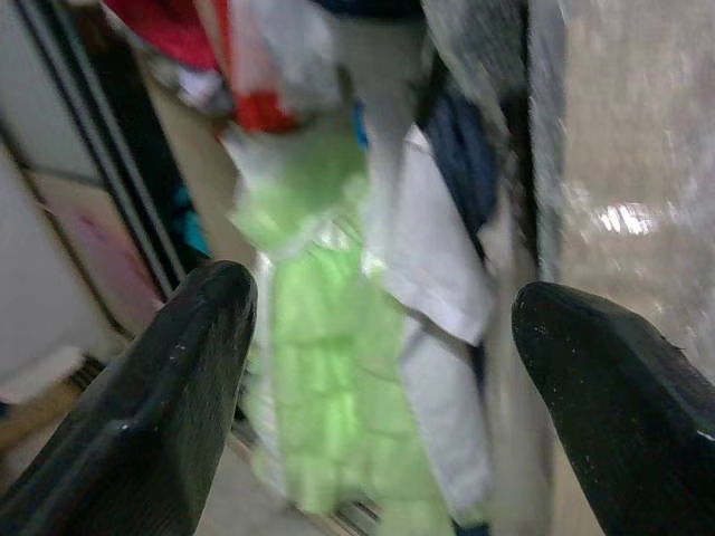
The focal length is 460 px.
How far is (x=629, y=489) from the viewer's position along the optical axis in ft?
0.217

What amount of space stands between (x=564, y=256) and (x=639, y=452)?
168 millimetres

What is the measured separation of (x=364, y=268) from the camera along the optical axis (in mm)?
567

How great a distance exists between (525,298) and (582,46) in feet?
0.403

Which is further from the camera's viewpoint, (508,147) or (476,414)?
(476,414)

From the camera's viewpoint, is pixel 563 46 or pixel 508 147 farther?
pixel 508 147

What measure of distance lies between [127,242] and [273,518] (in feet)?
2.169

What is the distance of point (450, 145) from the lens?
42.5cm

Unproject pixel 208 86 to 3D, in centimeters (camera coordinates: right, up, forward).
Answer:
(-19.0, 22.8, 57.3)

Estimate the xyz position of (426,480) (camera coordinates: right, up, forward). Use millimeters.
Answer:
(86, -273, 578)

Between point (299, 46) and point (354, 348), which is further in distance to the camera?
point (354, 348)

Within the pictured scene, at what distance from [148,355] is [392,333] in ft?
1.578

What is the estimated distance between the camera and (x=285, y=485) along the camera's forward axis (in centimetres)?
80.2

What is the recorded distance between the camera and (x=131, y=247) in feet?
3.020

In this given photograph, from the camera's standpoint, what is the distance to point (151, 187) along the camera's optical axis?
904 mm

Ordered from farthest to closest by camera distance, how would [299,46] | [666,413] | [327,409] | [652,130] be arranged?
[327,409]
[299,46]
[652,130]
[666,413]

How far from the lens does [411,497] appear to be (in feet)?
1.976

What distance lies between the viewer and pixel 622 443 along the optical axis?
0.219 feet

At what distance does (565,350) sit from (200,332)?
6.3cm

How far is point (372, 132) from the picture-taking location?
501mm

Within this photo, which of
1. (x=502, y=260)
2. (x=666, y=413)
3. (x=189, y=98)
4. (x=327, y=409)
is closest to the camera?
(x=666, y=413)

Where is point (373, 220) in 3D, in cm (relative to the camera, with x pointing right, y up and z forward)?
(1.7, 5.5, 54.0)

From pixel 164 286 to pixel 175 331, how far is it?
37.21 inches
